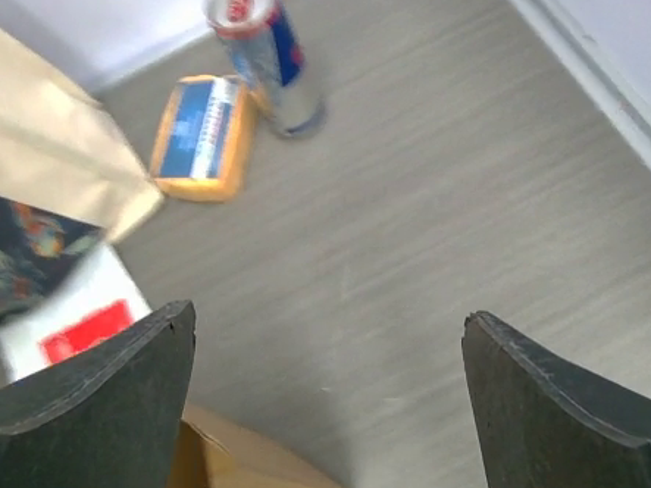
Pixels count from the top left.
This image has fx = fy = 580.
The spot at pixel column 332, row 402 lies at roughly 40 cm from the camera.
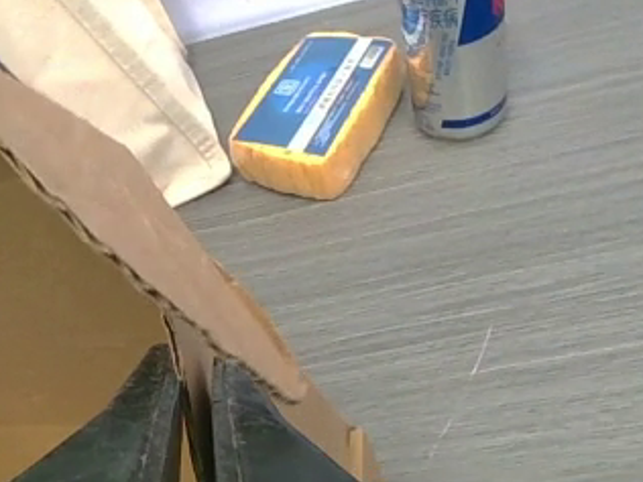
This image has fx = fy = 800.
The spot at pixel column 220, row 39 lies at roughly 59 cm from the camera.
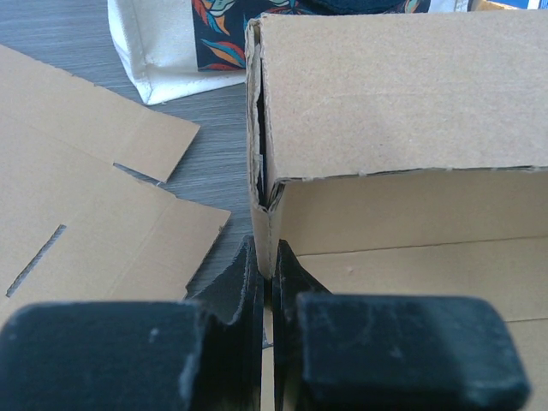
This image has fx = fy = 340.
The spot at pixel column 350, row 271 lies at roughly 24 cm from the camera.
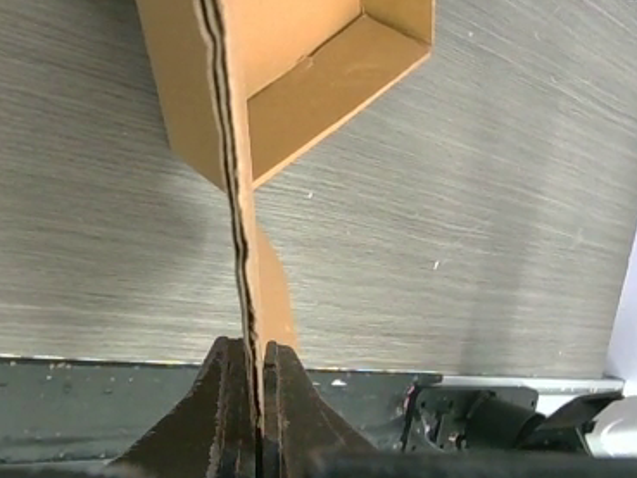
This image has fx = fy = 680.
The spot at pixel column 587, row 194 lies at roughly 74 cm from the camera.
